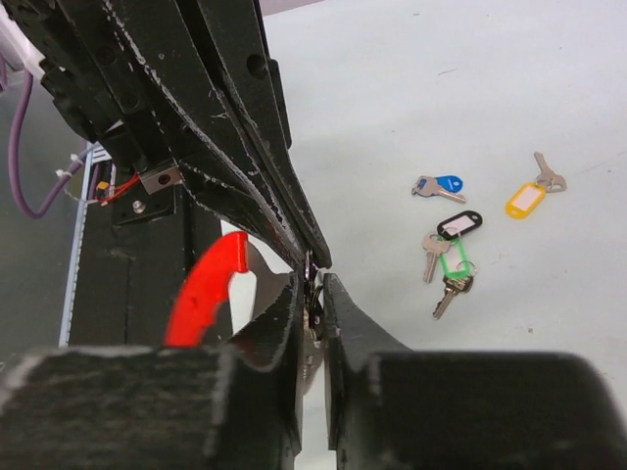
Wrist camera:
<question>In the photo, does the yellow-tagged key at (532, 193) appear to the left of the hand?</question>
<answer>nope</answer>
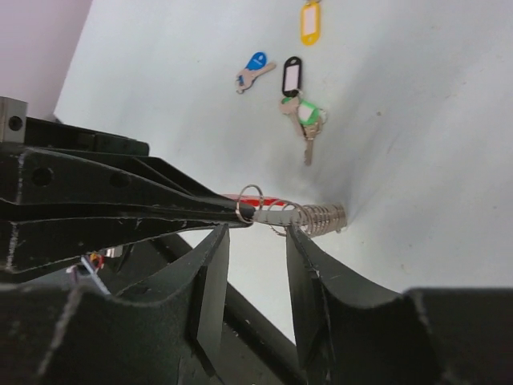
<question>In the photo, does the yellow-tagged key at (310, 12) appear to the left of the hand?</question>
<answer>nope</answer>
